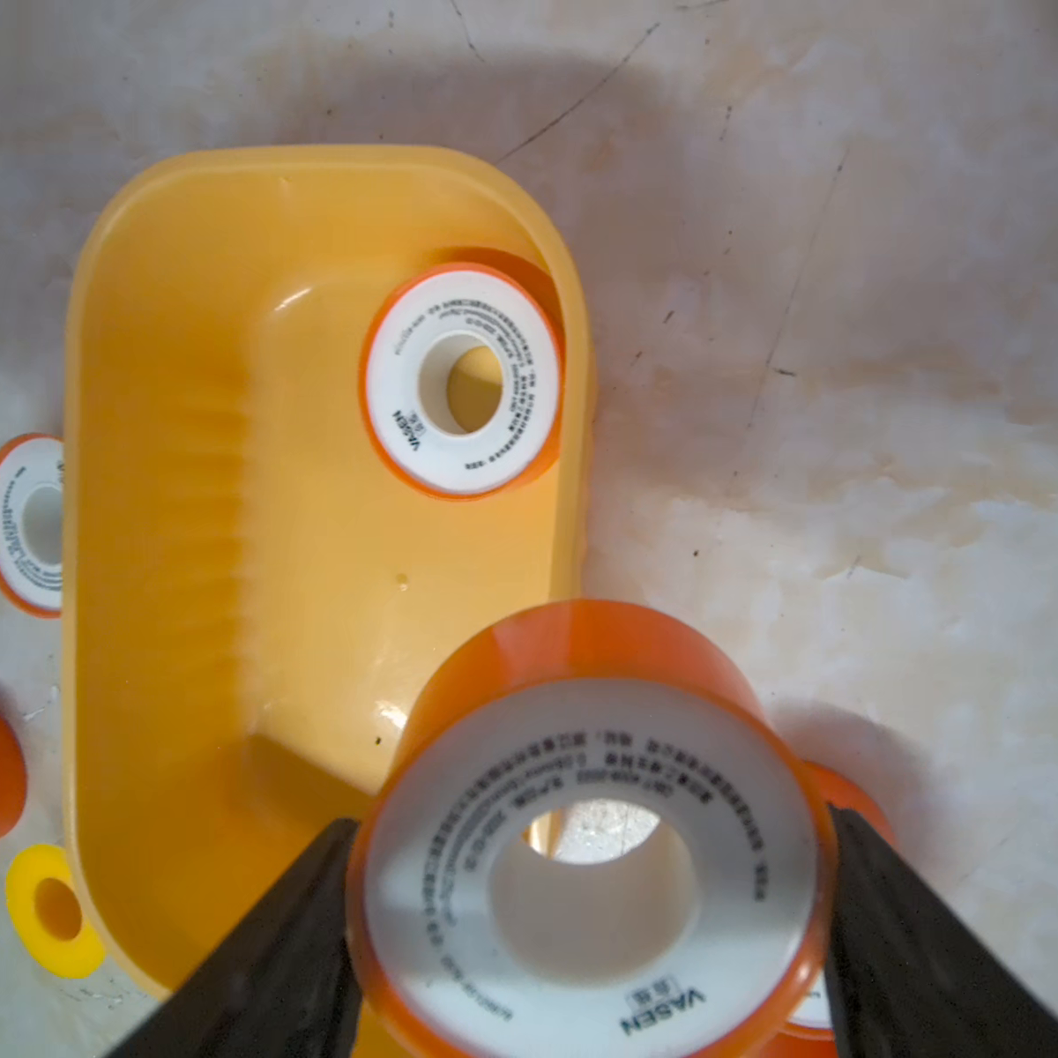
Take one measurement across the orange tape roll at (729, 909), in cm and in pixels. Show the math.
True size ≈ 6.7 cm
Edges: (361, 829), (831, 829)
Size in pixels = 831 − 361 = 470 px
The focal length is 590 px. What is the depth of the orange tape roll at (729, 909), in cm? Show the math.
Depth = focal length × true size ÷ size in pixels = 590 × 6.7 ÷ 470 = 8.4 cm
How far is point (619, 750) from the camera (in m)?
0.085
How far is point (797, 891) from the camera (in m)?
0.086
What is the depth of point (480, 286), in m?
0.191
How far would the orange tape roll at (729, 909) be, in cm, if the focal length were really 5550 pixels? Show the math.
Depth = focal length × true size ÷ size in pixels = 5550 × 6.7 ÷ 470 = 79.1 cm
